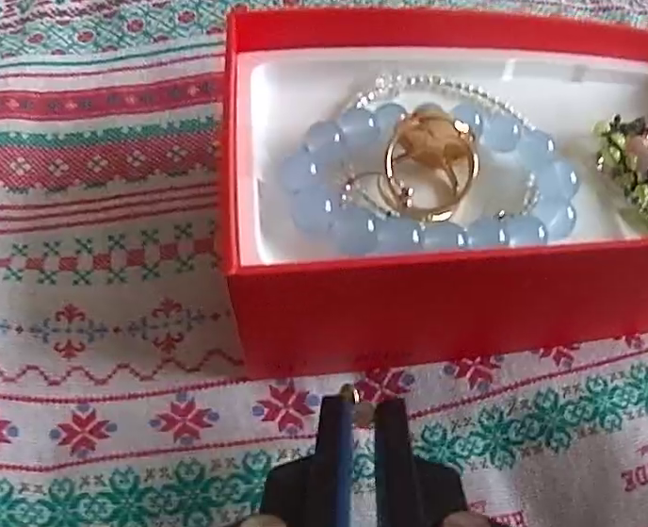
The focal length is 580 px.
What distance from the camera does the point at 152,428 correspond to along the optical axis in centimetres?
14.8

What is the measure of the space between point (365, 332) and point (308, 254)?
0.02 metres

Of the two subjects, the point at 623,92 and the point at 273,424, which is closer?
the point at 273,424

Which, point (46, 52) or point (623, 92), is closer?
point (623, 92)

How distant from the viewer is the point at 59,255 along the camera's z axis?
0.17 metres

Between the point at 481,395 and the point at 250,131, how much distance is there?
0.320 feet

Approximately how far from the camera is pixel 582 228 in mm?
150

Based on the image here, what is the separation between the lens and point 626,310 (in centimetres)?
15.2

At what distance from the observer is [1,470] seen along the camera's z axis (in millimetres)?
129

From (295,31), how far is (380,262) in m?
0.09

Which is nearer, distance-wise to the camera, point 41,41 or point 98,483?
point 98,483

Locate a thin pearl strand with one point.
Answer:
[440, 84]

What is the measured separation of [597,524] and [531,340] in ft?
0.19

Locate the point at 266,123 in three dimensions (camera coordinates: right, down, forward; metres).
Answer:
(-0.016, -0.039, 0.157)

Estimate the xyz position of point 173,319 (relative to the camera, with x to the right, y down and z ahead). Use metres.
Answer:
(-0.045, 0.016, 0.167)

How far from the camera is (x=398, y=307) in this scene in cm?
13.1

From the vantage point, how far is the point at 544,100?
17.4 cm

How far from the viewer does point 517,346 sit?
0.16m
